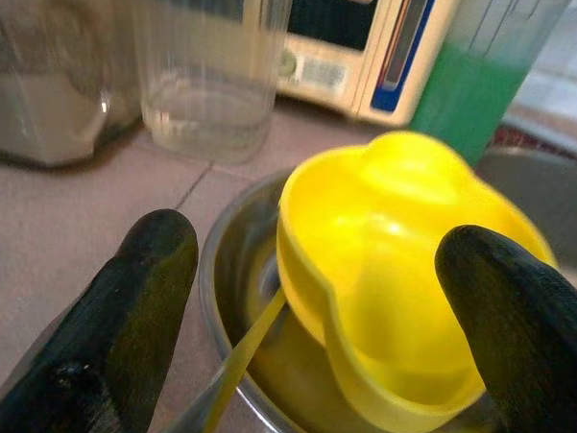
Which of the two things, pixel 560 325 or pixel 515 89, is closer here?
pixel 560 325

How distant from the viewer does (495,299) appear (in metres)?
0.076

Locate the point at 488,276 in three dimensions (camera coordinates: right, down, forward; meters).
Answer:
(0.041, 0.012, 0.079)

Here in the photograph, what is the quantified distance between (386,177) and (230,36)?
4.47 inches

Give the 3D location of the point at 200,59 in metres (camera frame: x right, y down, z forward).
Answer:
(-0.049, -0.087, 0.215)

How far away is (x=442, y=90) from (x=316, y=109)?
0.336 ft

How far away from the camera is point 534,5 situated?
0.213 meters

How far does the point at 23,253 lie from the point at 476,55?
275mm

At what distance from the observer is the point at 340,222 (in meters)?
0.198

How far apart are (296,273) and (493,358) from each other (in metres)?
0.070

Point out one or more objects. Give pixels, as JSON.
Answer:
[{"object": "bowl", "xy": [408, 267]}]

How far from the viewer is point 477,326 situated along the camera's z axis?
0.273ft

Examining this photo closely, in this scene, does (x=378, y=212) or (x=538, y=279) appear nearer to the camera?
(x=538, y=279)

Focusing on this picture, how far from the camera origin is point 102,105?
20.6 centimetres

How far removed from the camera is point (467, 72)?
246 mm

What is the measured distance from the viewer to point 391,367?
0.149m

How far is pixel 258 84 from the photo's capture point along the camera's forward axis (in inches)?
9.40

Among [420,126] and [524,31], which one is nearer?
[524,31]
